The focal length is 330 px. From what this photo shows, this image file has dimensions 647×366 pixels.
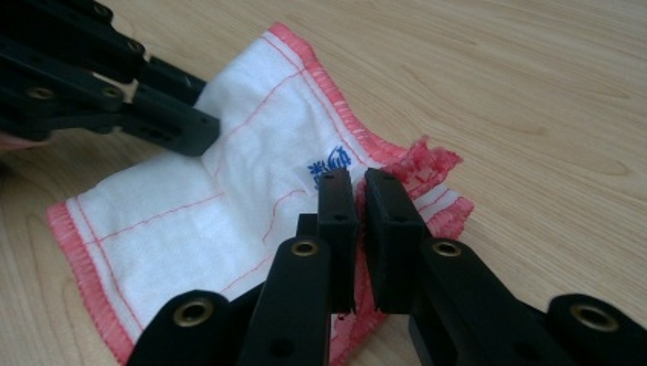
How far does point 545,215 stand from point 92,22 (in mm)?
222

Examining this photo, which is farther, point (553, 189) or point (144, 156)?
point (144, 156)

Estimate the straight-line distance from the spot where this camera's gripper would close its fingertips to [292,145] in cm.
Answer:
3.4

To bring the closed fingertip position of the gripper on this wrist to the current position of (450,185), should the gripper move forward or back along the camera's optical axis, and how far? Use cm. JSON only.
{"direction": "forward", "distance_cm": 5.5}

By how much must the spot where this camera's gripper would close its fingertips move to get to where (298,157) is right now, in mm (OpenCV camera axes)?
(-18, -16, 15)

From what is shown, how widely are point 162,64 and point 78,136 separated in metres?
0.09

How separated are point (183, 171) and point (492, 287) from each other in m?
0.14

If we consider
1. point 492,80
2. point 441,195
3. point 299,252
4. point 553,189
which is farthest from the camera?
point 492,80

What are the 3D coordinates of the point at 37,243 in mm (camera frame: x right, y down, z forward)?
(-137, 29, 157)

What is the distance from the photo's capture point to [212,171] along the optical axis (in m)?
0.16

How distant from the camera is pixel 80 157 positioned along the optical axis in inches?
7.51

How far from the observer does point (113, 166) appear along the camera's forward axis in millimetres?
186

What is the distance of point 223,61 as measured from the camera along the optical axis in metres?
0.24

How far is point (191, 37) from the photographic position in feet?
0.88

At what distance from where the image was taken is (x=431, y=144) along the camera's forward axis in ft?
0.61

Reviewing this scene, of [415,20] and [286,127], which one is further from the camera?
[415,20]

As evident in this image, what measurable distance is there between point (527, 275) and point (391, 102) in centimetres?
12.1

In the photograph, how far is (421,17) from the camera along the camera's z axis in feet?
0.89

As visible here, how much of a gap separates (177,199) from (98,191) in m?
0.03

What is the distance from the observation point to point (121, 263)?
0.12 metres

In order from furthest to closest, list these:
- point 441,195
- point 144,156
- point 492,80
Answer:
1. point 492,80
2. point 144,156
3. point 441,195

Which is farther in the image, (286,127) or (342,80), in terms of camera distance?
(342,80)

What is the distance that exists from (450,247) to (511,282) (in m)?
0.08

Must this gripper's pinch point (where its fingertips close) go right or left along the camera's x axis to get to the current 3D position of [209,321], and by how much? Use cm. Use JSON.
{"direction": "left", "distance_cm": 2.8}

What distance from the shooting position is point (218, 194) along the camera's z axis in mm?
153

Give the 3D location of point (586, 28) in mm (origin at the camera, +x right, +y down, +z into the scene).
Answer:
(201, -118, 251)

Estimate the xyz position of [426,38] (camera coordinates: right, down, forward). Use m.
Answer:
(0.079, -0.110, 0.251)
